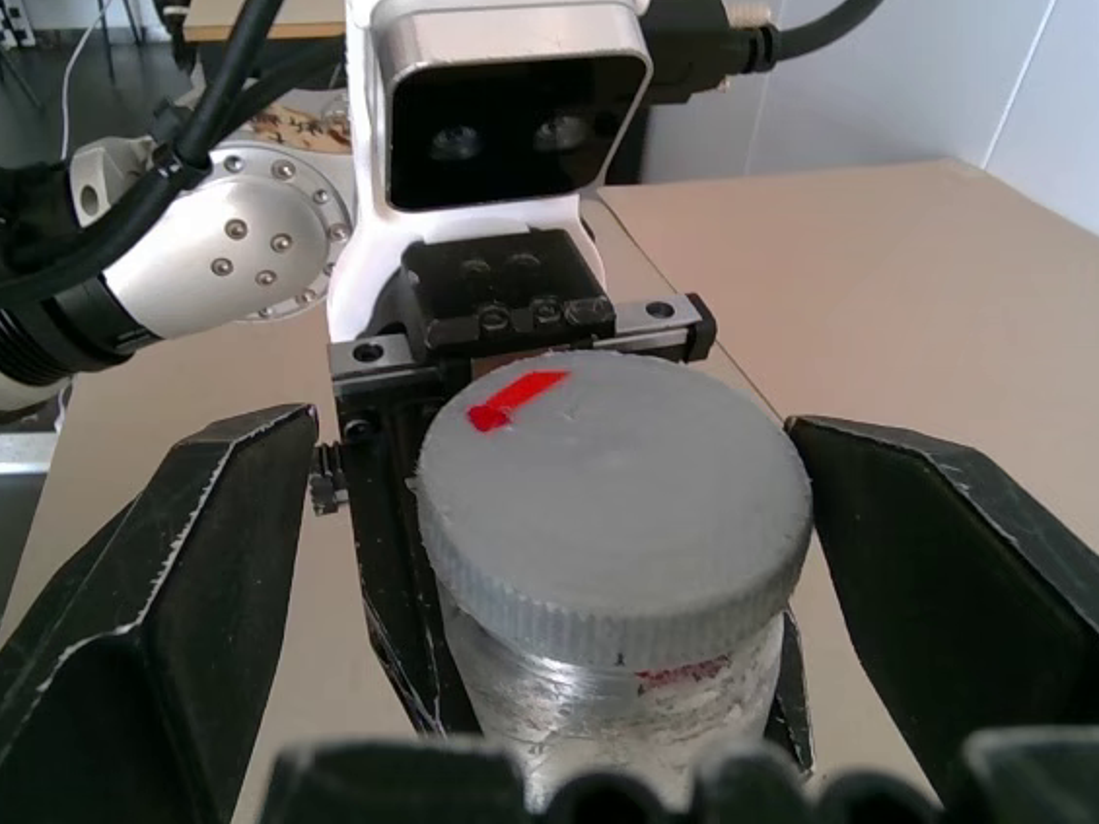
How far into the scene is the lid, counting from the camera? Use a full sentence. In this image, the depth of the lid is roughly 8.9 centimetres.
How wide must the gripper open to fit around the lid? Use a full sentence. In reality, the lid is 4.4 centimetres wide.
